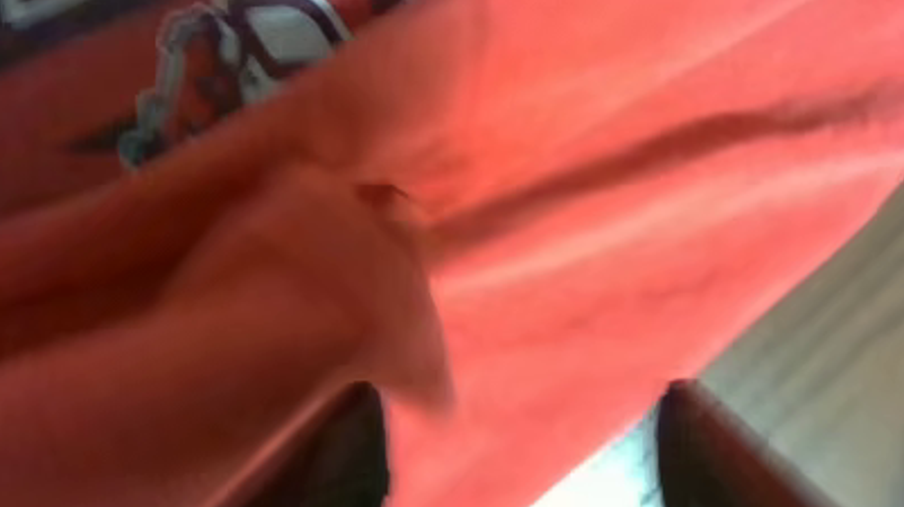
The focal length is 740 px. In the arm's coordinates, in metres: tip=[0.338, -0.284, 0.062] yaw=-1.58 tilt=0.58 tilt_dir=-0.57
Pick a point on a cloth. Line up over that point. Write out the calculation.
Cloth: pixel (609, 131)
Going straight down, the gripper lands at: (422, 328)
Error right in the picture ~ 0.045 m
Error up in the picture ~ 0.042 m
Picture right, in the arm's axes = (cos(yaw), sin(yaw)) = (cos(-1.58), sin(-1.58)) = (-0.009, -1.000)
Picture up, in the arm's axes = (-sin(yaw), cos(yaw)) = (1.000, -0.009)
Move = error right * picture right + error up * picture up = 0.045 * (-0.009, -1.000) + 0.042 * (1.000, -0.009) = (0.042, -0.045) m
Goal = tip + move = (0.338, -0.284) + (0.042, -0.045) = (0.380, -0.329) m
Distance to move = sqrt(0.042**2 + (-0.045)**2) = 0.062 m
Lined up to begin with (within 0.02 m)? 0.062 >= 0.02, so no
